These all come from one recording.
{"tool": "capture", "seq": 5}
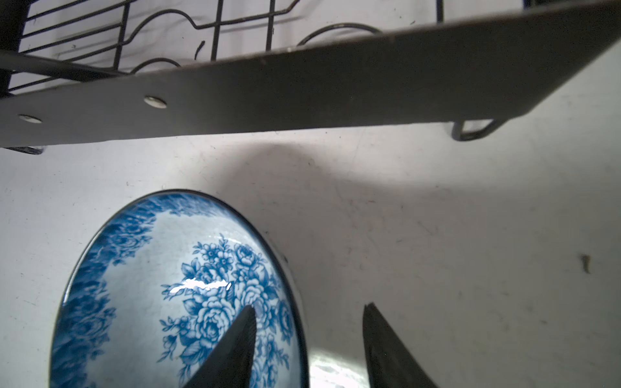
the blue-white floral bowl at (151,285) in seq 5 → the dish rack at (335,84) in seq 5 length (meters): 0.140
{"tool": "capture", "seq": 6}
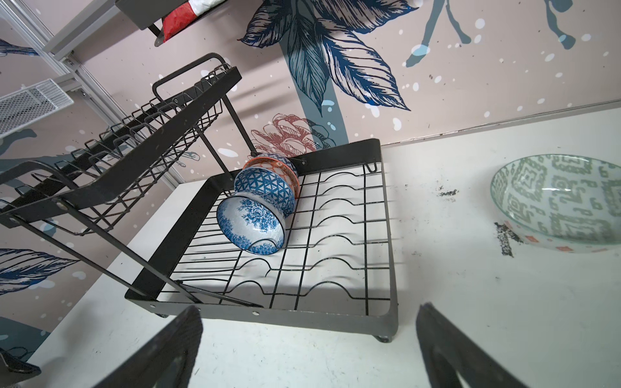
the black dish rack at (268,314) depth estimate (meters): 0.253
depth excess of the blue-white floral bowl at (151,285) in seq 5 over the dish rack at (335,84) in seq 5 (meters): 0.051
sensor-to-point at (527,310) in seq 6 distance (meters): 0.217
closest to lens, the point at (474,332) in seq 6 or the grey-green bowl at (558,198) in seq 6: point at (474,332) in seq 6
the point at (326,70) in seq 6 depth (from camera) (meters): 0.454
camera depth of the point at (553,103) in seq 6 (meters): 0.390
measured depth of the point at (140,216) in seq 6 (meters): 0.696
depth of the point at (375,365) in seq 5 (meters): 0.080
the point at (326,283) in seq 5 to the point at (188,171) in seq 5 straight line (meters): 0.122
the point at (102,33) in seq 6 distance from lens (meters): 0.507
